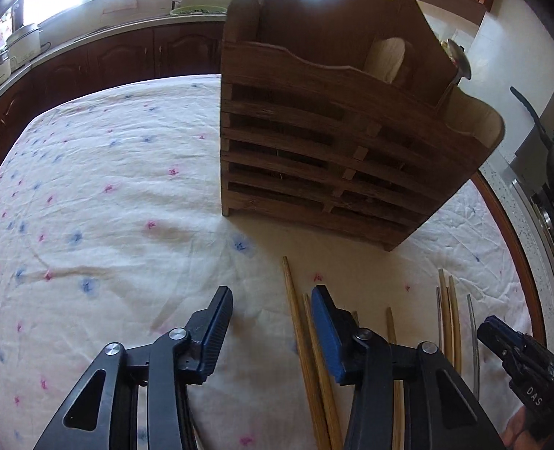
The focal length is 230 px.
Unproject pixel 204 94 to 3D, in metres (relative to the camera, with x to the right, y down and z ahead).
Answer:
(-0.091, -0.169, 0.250)

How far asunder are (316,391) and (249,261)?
0.300 feet

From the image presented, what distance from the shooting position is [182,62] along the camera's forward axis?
799 mm

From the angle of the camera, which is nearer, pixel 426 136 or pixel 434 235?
pixel 426 136

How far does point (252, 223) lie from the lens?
161 millimetres

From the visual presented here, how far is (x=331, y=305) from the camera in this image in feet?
0.324

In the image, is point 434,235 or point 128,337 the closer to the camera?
point 128,337

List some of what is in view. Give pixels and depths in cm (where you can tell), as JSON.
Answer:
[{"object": "slatted wooden utensil holder", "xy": [337, 145], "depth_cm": 10.5}, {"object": "stove", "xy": [546, 222]}, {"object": "flowered tablecloth", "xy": [113, 213], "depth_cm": 14.1}]

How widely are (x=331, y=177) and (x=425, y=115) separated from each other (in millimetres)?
62

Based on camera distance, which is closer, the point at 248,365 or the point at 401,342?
the point at 248,365

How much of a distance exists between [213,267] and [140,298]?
0.167ft

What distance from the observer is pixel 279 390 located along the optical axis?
0.339 feet

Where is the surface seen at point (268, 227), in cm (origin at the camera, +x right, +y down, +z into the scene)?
(-0.6, 0.2, 16.2)

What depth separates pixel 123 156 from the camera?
0.173 m

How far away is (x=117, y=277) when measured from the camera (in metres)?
0.117

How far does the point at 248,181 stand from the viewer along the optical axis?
132 millimetres

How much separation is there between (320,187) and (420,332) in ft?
0.442

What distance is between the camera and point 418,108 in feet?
0.258
